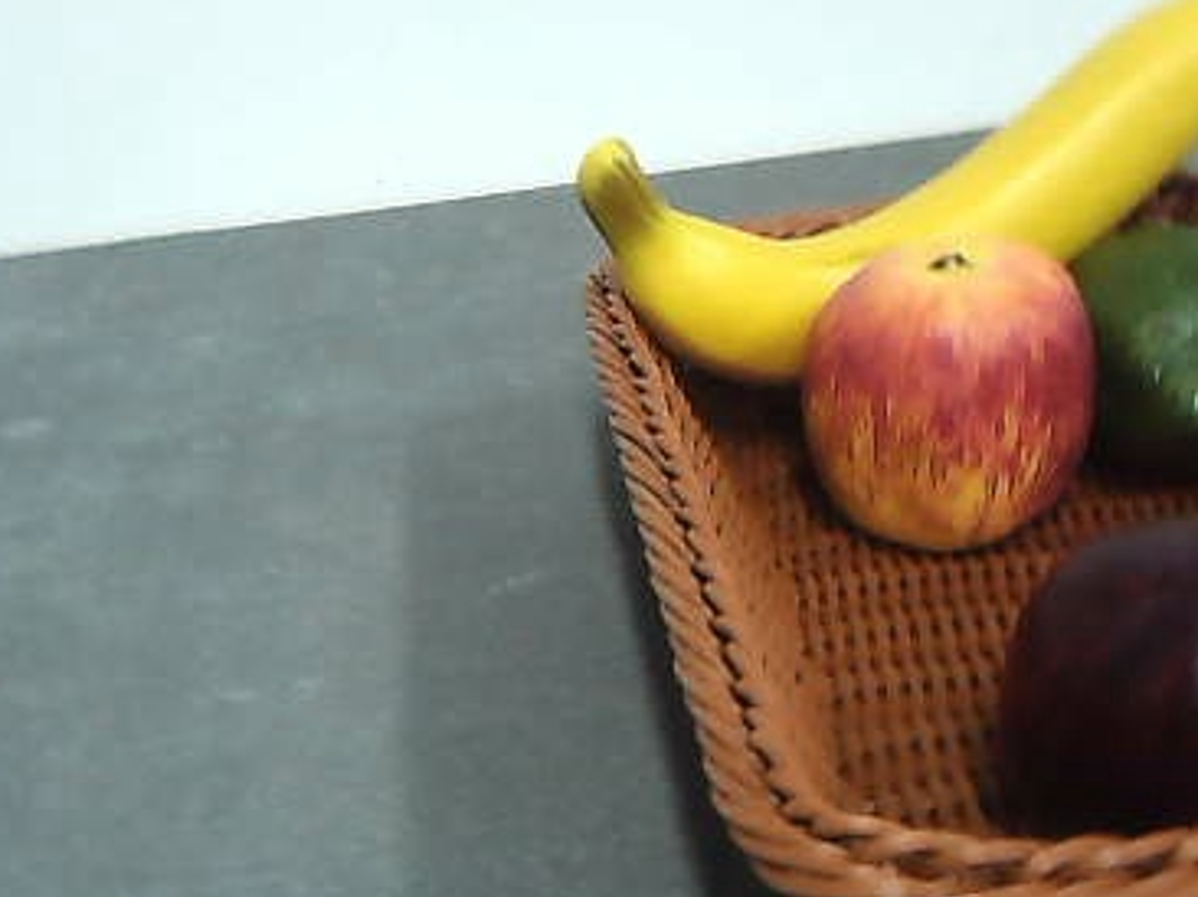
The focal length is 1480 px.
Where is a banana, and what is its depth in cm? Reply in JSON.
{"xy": [973, 178], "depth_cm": 40.6}
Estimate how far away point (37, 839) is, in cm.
33.3
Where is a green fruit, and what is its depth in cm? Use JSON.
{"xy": [1176, 338], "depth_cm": 36.4}
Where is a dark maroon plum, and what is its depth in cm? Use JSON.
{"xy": [1193, 676], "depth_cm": 24.5}
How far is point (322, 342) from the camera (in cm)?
57.1
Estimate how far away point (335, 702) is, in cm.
36.7
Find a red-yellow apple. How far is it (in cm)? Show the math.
Location: (947, 391)
Endpoints: (947, 247), (947, 548)
Apparent size = 548 - 247 = 301 px
Physical size: about 7.2 cm
Distance from the camera = focal length * physical size / apparent size = 1480 * 7.2 / 301 = 35.4 cm
